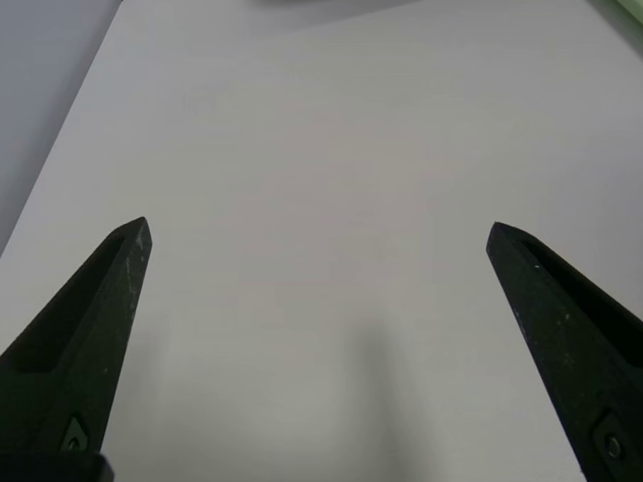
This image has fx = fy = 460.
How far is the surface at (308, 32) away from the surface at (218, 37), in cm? About 9.1 cm apart.
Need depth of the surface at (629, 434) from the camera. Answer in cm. 7.7 cm.
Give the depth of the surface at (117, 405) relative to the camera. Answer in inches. Its depth is about 8.1 in.
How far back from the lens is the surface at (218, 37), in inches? The camera is 16.4 in from the surface at (218, 37).
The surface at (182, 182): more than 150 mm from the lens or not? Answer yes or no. Yes.
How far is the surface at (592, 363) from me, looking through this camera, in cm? It's about 8.6 cm away.
